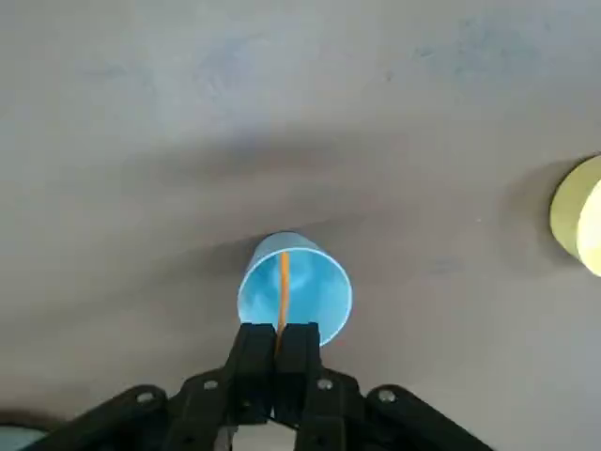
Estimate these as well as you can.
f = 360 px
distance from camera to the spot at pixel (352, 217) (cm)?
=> 31.8 cm from the camera.
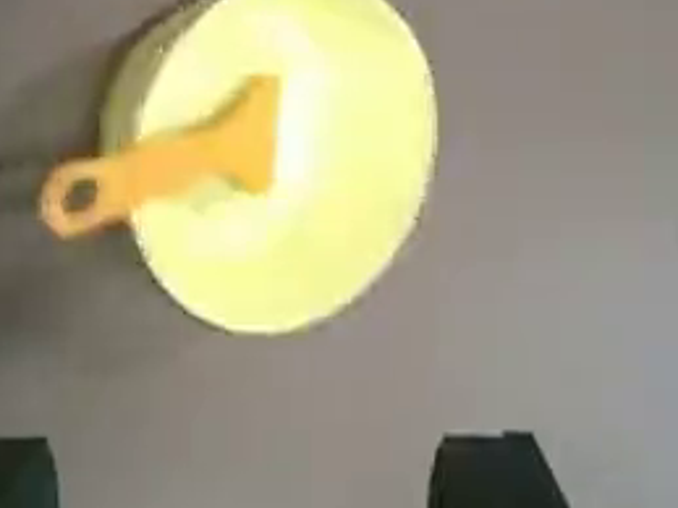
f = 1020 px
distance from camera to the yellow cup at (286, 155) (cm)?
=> 37.3 cm from the camera.
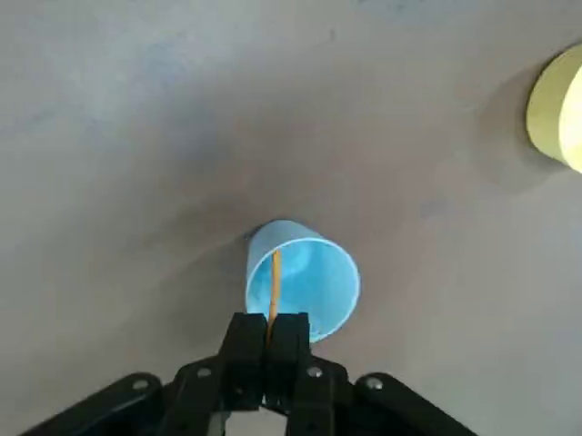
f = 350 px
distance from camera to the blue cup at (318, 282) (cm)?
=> 28.8 cm from the camera.
